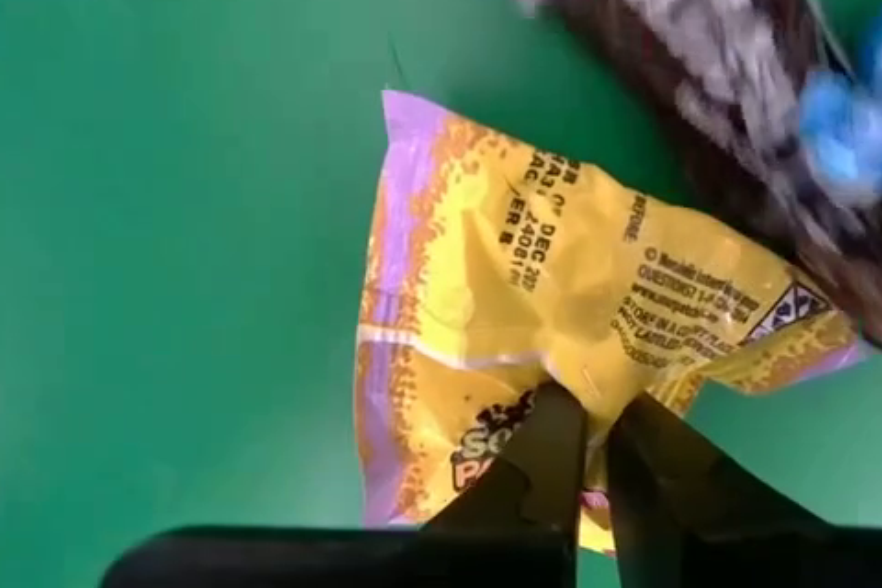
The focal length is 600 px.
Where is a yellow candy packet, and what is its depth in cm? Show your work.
Pixel: (548, 276)
Opposite edges: (361, 305), (855, 361)
Size in the image = sqrt((855 - 361)^2 + (361 - 305)^2) = 497 px
Actual size: about 7.8 cm
Distance from the camera = focal length * actual size / size in the image = 600 * 7.8 / 497 = 9.4 cm
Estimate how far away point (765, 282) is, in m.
0.085
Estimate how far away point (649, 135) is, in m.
0.086
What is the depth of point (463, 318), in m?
0.090
